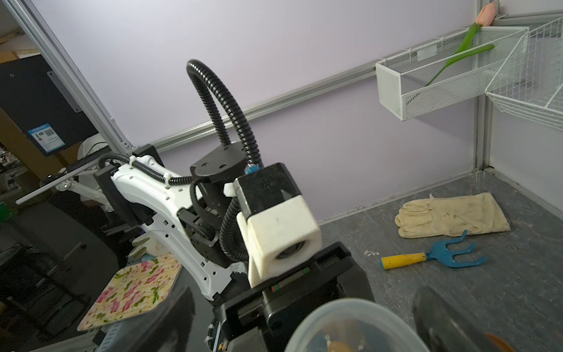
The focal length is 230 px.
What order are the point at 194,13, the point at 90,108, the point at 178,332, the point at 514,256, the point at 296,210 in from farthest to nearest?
the point at 90,108 → the point at 194,13 → the point at 514,256 → the point at 296,210 → the point at 178,332

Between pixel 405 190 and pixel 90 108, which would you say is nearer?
pixel 90 108

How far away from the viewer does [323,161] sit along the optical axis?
2.319 feet

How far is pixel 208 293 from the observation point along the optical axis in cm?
49.5

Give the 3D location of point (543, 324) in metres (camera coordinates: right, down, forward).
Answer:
(0.440, 0.233, 0.361)

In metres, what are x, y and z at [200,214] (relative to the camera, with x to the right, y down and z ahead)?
(-0.084, 0.037, 0.258)

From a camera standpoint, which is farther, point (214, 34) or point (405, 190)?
point (405, 190)

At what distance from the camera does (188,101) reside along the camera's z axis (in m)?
0.644

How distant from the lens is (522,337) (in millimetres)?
361

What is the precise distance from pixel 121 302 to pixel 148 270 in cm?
11.2

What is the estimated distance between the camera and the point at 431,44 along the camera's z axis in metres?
0.553

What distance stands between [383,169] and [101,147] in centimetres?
93.9

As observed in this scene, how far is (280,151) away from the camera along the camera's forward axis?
69.6 centimetres

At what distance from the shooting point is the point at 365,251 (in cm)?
61.1

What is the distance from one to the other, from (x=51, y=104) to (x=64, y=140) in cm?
9.3

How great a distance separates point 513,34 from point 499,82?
106 millimetres

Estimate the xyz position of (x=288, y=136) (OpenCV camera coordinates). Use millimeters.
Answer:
(24, -109, 675)

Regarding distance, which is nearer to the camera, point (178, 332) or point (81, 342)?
point (178, 332)

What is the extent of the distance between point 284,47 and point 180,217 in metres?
0.464

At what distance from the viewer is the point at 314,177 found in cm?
72.7

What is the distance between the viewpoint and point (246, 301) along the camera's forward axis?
6.42 inches

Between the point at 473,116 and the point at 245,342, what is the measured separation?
82.1 centimetres

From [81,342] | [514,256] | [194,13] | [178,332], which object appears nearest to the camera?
[178,332]
